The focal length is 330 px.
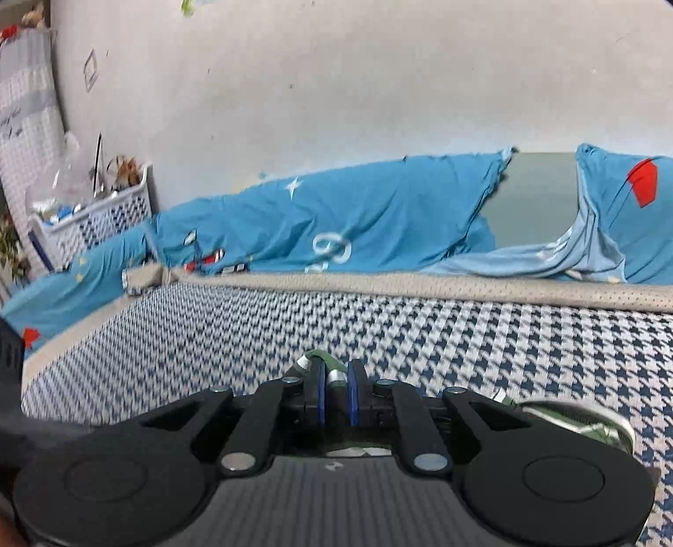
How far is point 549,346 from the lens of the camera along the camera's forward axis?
0.908 feet

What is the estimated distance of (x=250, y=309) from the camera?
20.98 inches

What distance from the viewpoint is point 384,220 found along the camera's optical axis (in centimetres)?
47.4

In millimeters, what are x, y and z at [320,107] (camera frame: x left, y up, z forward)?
(29, 303, 547)

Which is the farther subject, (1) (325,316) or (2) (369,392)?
(1) (325,316)

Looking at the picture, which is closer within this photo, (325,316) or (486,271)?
(486,271)

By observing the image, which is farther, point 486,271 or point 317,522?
point 486,271

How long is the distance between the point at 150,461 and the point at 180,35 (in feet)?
3.089

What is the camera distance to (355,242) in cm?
51.0

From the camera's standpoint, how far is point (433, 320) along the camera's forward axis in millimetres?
377

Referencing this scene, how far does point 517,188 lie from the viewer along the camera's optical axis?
36.3 cm

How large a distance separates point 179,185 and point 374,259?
67.0 cm

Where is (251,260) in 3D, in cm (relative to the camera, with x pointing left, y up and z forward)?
(16.4, 2.7, 62.2)

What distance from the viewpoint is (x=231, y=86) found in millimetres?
618

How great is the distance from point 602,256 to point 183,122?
0.931 m

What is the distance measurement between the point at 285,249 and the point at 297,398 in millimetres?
504

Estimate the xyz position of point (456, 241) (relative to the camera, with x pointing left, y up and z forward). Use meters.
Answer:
(-0.158, 0.043, 0.411)

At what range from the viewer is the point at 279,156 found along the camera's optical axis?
2.101 feet

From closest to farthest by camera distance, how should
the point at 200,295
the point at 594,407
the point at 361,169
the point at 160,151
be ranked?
1. the point at 594,407
2. the point at 361,169
3. the point at 200,295
4. the point at 160,151

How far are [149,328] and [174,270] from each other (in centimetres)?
24.8

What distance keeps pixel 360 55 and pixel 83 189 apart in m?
0.842

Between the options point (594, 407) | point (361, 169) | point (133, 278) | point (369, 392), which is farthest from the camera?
point (133, 278)

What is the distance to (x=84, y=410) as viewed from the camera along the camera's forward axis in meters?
0.361
